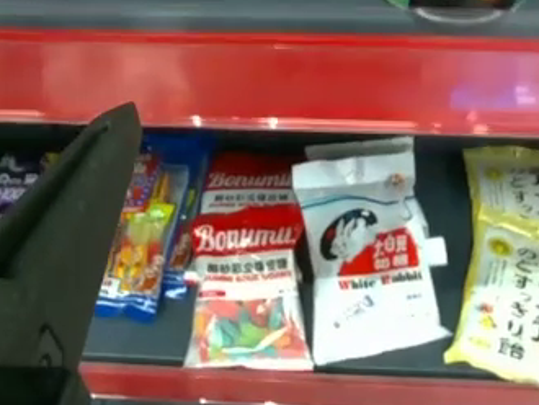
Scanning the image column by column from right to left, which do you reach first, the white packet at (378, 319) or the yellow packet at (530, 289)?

the yellow packet

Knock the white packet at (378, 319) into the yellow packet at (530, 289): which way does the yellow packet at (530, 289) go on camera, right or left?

right

